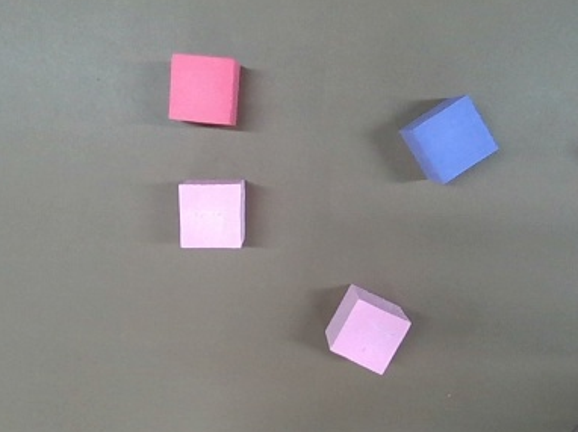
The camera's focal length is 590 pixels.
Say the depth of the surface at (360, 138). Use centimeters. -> 62 cm
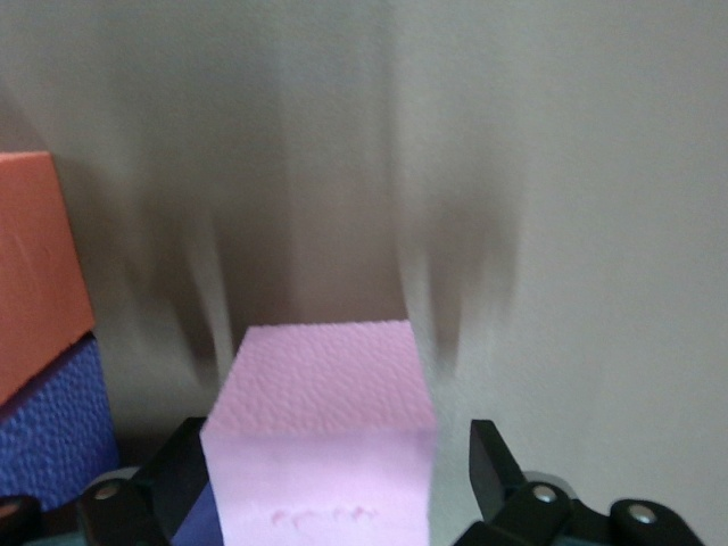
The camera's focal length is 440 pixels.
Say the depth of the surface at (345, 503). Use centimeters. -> 11 cm
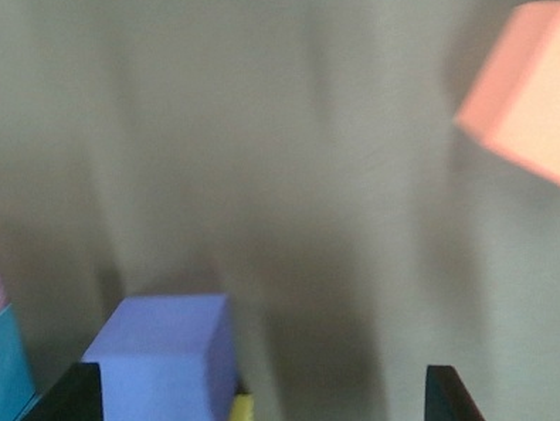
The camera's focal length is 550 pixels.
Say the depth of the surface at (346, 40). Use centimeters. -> 26 cm
